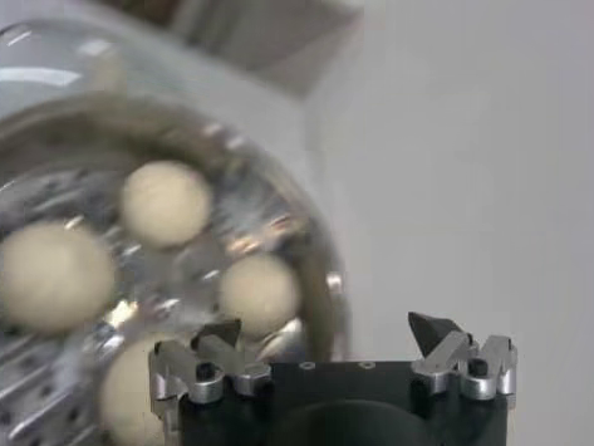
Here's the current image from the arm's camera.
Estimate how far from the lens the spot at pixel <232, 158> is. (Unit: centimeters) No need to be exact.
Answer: About 40 cm
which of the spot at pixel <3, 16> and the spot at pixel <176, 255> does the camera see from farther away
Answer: The spot at pixel <3, 16>
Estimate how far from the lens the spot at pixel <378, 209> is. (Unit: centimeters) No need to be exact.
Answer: About 65 cm
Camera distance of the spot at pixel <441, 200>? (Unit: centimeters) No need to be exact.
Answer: About 56 cm
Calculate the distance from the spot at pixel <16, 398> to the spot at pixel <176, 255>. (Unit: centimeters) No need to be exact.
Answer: About 15 cm
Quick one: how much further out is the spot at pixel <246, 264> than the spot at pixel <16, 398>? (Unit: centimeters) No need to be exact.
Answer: About 11 cm
